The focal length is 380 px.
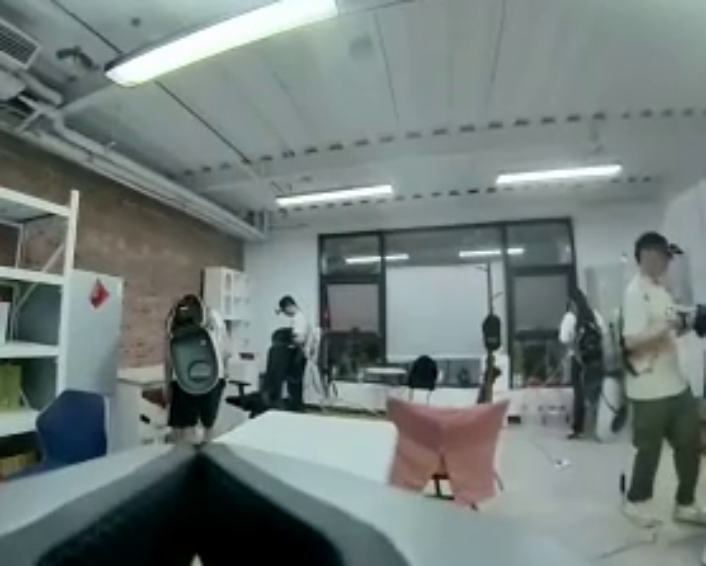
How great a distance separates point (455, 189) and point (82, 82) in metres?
4.327

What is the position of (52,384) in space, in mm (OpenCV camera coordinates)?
(-1650, 633, 1683)

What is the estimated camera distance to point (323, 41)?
2107 millimetres

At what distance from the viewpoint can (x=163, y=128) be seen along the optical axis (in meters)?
2.770

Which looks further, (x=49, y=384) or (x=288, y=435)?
(x=49, y=384)

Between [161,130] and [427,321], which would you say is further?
[427,321]

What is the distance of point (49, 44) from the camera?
1538mm

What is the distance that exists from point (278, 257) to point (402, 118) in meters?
2.945

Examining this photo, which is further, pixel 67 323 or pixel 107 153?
pixel 107 153

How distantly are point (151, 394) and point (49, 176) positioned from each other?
195.1cm

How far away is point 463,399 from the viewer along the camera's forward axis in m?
5.052

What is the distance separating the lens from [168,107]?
2.484 meters

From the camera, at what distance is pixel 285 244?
549.1cm

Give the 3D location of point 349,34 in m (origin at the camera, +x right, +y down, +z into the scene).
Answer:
(0.067, -1.447, 2.073)

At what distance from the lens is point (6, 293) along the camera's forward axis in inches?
71.80

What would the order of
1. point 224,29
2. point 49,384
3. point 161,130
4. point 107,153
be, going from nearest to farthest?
point 224,29 → point 49,384 → point 107,153 → point 161,130

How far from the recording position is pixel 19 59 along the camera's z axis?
50.01 inches

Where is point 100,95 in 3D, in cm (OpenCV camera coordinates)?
(-151.0, -122.3, 187.4)

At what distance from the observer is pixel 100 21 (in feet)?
4.969

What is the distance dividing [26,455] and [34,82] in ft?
7.728

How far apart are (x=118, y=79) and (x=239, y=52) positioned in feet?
2.708

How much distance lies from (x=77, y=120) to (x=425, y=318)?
472.4 centimetres

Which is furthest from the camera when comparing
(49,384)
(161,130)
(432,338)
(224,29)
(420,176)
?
(432,338)
